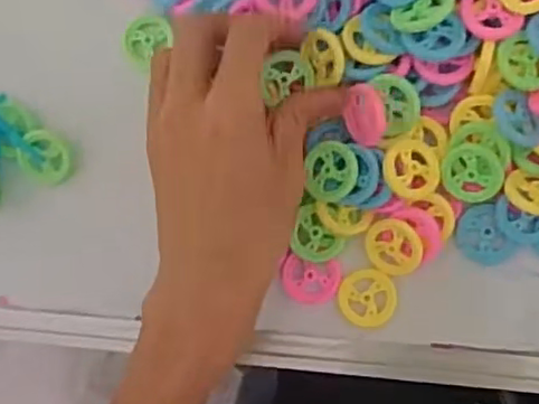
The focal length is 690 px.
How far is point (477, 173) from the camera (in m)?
0.334
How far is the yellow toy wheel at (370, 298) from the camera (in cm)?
35.5
